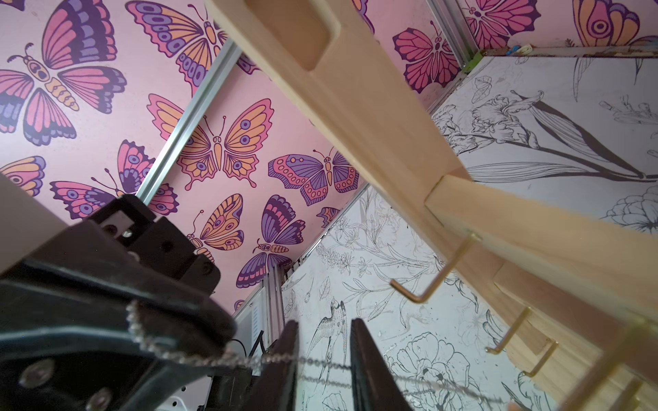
Determine the axial distance between the fingertips and the gold hook seen at (526, 311). Use inches. Just the number.
1.1
How far should the hand move laterally to line up with the gold hook seen at (526, 311)? Use inches. Just the number. Positive means right.
4.5
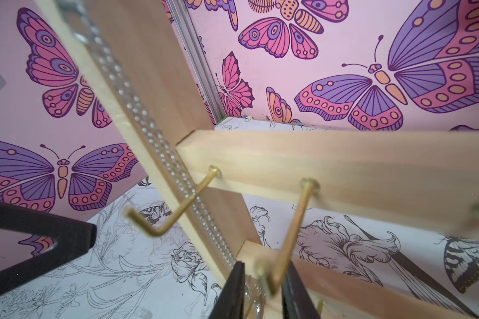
How far should the hand move laterally to line up with the gold hook seen at (170, 220)? Use inches. Just the number. Count right as positive.
-1.4
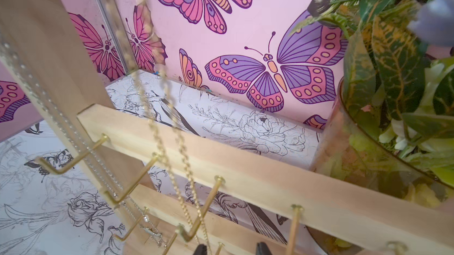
How far should the hand move laterally to line up with the light wooden ladder-like stand seen at (448, 236)? Use inches. Just the number. Positive means right.
3.1
